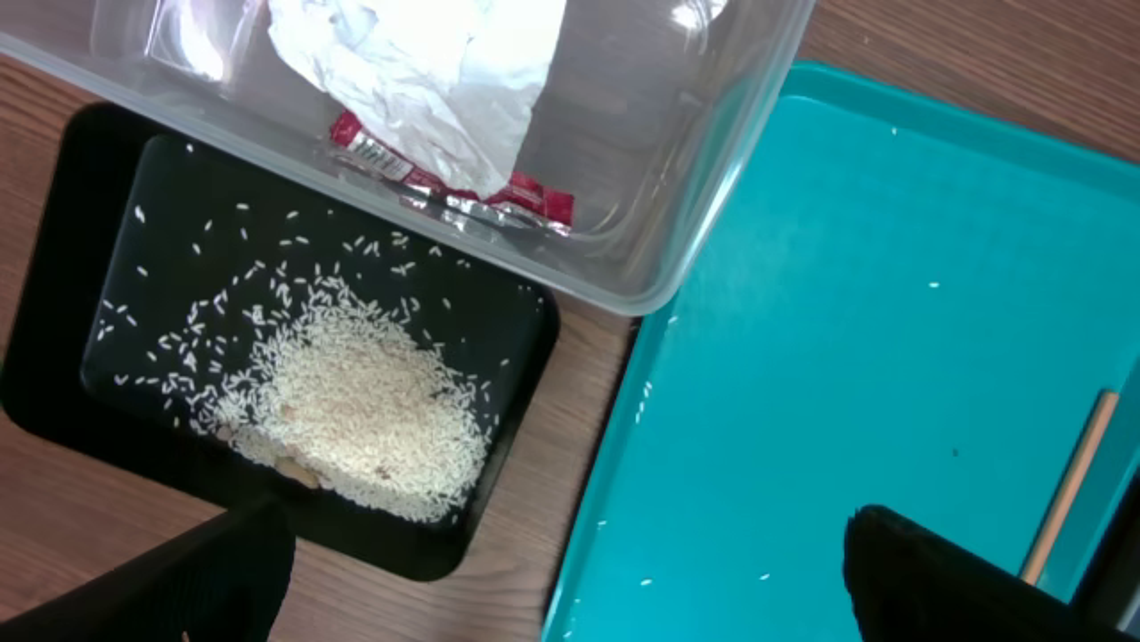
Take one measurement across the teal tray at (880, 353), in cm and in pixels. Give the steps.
Actual span ≈ 27.5 cm
Edges: (639, 336), (1060, 477)
Span in the image = sqrt((1060 - 639)^2 + (477 - 336)^2) = 444 px
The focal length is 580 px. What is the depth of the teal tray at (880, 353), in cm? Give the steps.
Depth = focal length * actual span / span in the image = 580 * 27.5 / 444 = 35.9 cm
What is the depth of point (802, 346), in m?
0.340
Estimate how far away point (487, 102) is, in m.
0.294
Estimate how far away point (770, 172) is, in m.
0.323
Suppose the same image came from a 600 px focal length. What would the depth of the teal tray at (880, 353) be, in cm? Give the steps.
Depth = focal length * actual span / span in the image = 600 * 27.5 / 444 = 37.2 cm
